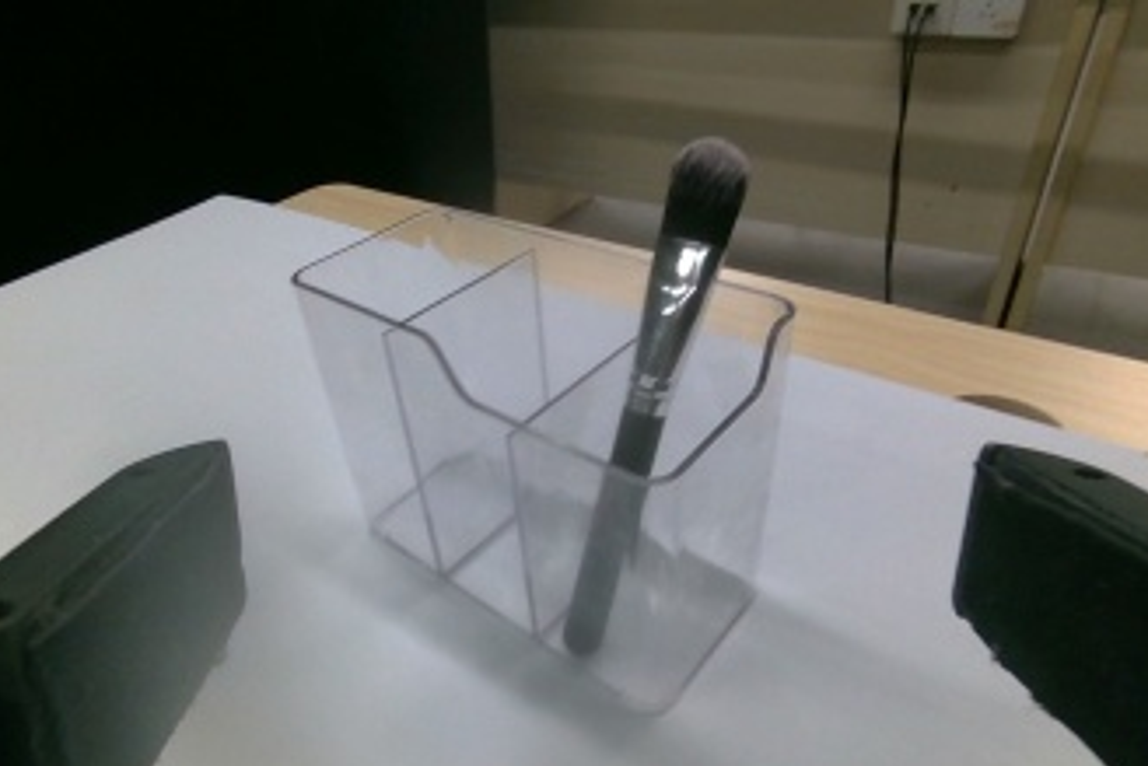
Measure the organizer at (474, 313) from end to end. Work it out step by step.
Real size ~ 13.2 cm
Opposite edges: (332, 407), (764, 512)
Size in pixels = sqrt((764 - 332)**2 + (512 - 407)**2) = 445 px
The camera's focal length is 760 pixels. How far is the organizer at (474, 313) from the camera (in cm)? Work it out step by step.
Distance from the camera = focal length * real size / size in pixels = 760 * 13.2 / 445 = 22.5 cm
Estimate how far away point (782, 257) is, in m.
1.644
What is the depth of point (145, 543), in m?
0.071
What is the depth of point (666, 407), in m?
0.198
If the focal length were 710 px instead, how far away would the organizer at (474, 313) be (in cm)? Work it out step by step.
Distance from the camera = focal length * real size / size in pixels = 710 * 13.2 / 445 = 21.1 cm
